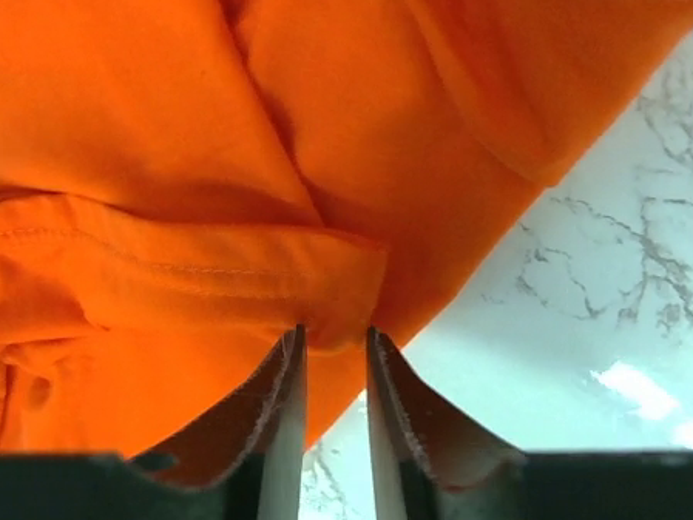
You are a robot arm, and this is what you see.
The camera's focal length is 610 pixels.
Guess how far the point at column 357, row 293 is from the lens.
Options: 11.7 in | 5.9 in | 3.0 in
5.9 in
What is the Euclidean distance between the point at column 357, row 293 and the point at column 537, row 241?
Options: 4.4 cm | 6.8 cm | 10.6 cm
4.4 cm
